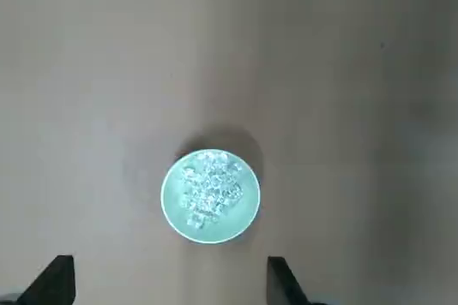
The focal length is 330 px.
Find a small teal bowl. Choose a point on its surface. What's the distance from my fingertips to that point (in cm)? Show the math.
Where the fingertips would meet: pixel (172, 261), depth ≈ 15.6 cm
Small teal bowl: pixel (241, 215), depth ≈ 47.8 cm
Forward = object depth − fingertip depth = 47.8 − 15.6 = 32.2 cm
Right of the fingertips ≈ 8.2 cm
Down from the fingertips ≈ 3.8 cm
Straight-line distance = √(forward² + right² + down²) = √(32.2² + 8.2² + 3.8²) = 33.4 cm
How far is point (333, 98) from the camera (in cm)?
47.5
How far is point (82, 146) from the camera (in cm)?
48.8
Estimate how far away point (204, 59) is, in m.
0.465
